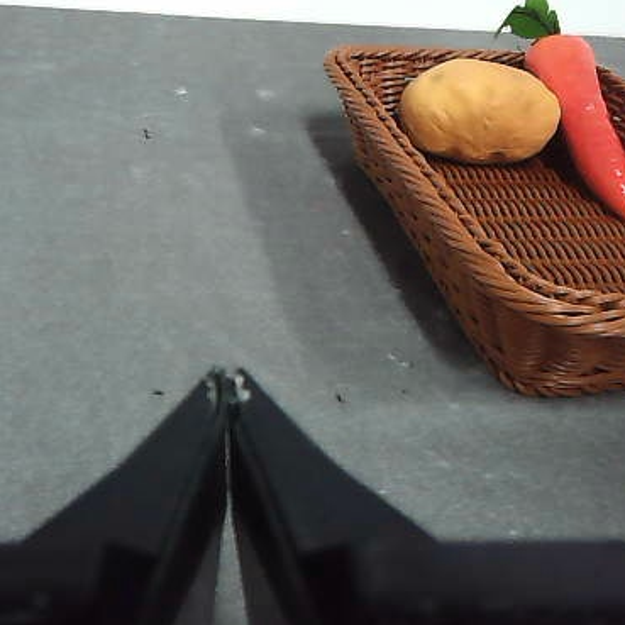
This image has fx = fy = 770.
The span of the yellow-orange oval fruit at (470, 110) from edge to edge is 0.059 m.
Measured end to end, the yellow-orange oval fruit at (470, 110) is approximately 0.091 m.
